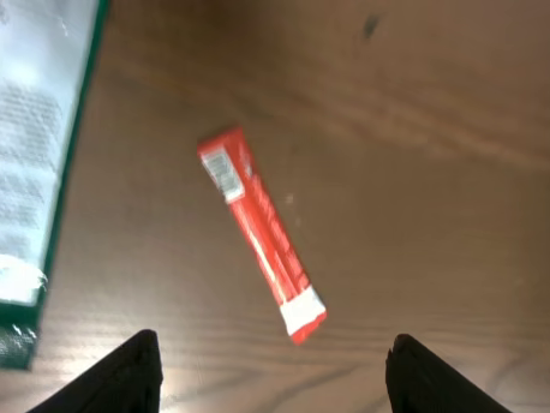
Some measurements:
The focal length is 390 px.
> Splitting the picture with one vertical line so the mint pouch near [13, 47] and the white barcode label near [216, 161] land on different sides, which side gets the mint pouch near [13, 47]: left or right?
left
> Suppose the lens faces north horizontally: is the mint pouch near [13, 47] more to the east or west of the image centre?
west
